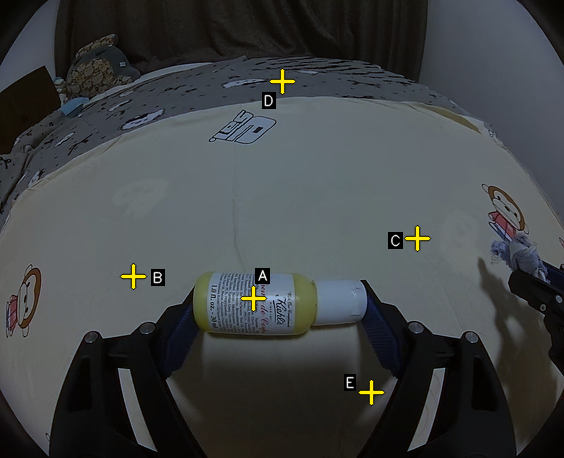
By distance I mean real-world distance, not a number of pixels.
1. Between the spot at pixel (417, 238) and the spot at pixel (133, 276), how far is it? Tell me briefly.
Close to 0.205 m.
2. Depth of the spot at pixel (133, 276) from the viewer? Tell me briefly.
Estimated at 0.121 m.
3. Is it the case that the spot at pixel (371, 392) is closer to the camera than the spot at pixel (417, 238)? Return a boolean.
True
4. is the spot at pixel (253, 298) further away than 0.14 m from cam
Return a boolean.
False
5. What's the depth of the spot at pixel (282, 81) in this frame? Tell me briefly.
Around 0.384 m.
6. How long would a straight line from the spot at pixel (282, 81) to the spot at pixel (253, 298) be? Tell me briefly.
Somewhere around 0.449 m.
